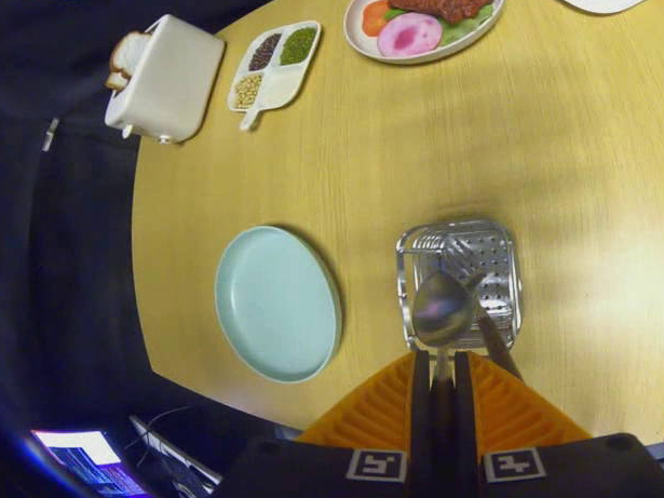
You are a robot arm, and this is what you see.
The spot at (495,180) sits 29 centimeters from the camera.
The pale blue plate at (276,301) sits 44 centimeters from the camera.
The spot at (217,129) sits 55 centimeters from the camera.
The spot at (363,92) sits 38 centimeters from the camera.
The spot at (506,446) sits 7 centimeters from the camera.
The spot at (287,22) sits 50 centimeters from the camera.
The distance between the lens and the spot at (538,252) is 26 centimeters.
Seen from the camera, the spot at (198,315) lies at a depth of 56 centimeters.
